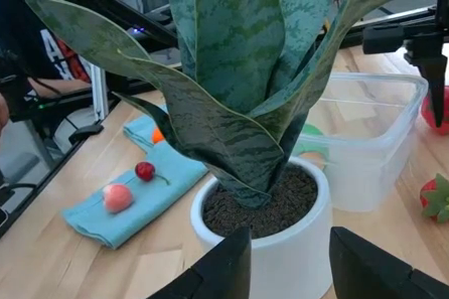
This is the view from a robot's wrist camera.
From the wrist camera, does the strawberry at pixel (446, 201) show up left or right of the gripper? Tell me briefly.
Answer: Right, as far as I can tell.
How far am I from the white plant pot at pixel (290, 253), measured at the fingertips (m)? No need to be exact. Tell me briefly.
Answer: 0.09 metres in a straight line.
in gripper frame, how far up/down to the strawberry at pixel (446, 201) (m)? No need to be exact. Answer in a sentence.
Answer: It's 0.05 metres down.
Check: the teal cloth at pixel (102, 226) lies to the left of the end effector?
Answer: Yes
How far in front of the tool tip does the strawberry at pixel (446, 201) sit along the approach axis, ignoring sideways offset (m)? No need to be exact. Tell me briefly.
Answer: 0.14 metres in the pointing direction.
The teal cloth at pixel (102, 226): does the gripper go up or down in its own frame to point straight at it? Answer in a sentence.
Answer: You'd move down.
